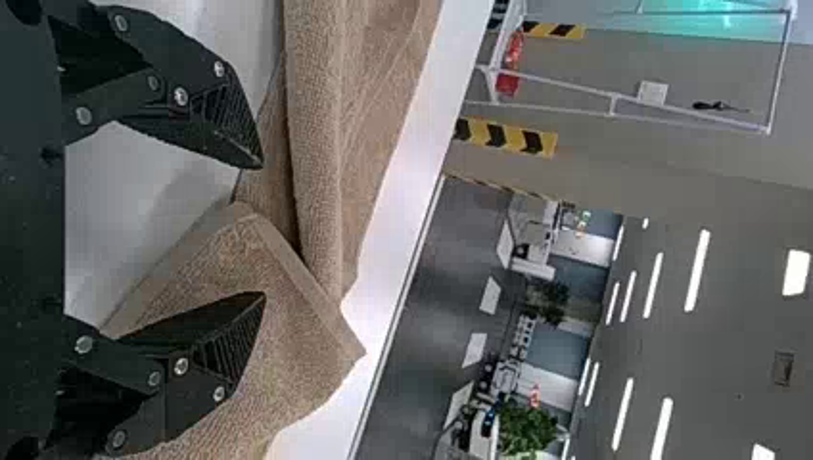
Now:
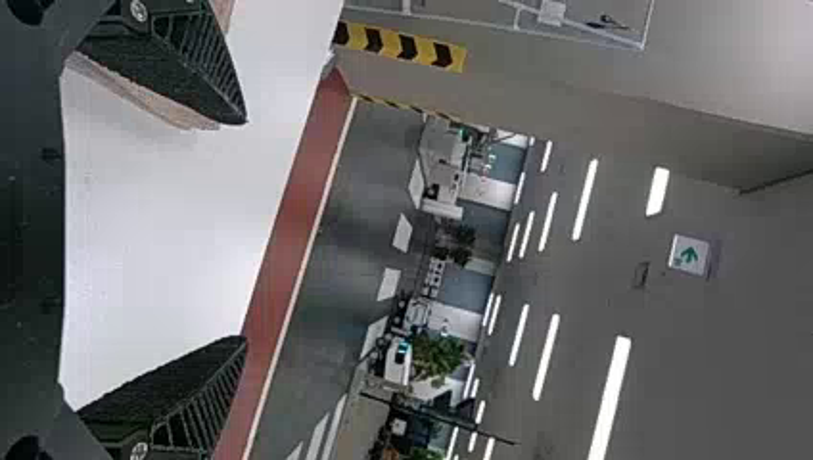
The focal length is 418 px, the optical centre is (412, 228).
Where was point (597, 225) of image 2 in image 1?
[715, 297]
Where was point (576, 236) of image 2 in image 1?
[689, 306]
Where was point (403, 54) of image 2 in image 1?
[491, 142]
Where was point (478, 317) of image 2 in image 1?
[573, 384]
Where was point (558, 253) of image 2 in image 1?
[668, 323]
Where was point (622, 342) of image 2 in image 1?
[762, 452]
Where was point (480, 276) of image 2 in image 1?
[574, 338]
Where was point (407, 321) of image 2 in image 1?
[494, 386]
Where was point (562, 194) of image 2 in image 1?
[669, 255]
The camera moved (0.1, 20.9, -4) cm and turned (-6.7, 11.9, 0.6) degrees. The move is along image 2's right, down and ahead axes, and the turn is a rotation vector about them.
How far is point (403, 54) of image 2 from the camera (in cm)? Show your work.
Match in image 1: (491, 142)
Lens distortion: small
Corrected for the turn = (491, 142) rotated by (6.7, -11.9, -0.6) degrees = (403, 91)
Disparity in y = 91 - 54 = 37 px
Pixels from centre = 91 - 228 = -137 px
Depth = (focal length * move down - pixels from centre * move ahead) / disparity = (418 * 20.9 - (-137) * (-4)) / 37 = (8736.2 - 548) / 37 = 8188.2 / 37 = 221.3 cm
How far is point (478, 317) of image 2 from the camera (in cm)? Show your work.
Match in image 1: (573, 384)
Lens distortion: small
Corrected for the turn = (573, 384) rotated by (6.7, -11.9, -0.6) degrees = (477, 322)
Disparity in y = 322 - 317 = 5 px, too small to triangulate
Estimated depth ~ 1378.9 cm
